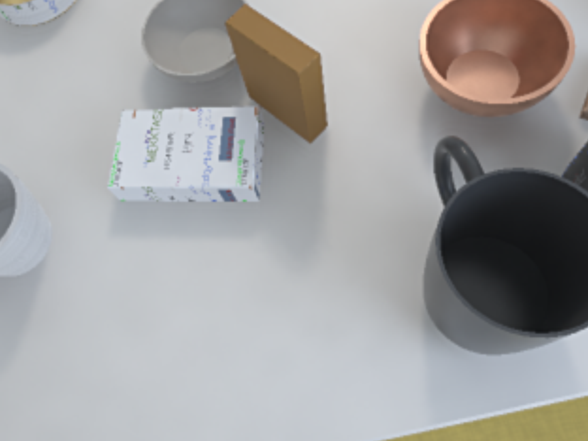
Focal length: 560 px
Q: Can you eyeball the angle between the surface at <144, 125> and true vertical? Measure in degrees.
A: 90
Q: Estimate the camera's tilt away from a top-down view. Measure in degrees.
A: 21
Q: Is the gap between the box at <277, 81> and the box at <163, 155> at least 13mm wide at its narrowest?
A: no
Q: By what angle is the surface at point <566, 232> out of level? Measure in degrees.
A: 89
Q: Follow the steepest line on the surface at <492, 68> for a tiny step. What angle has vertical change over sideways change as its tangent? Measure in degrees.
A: 0
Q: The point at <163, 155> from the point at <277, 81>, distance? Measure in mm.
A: 93
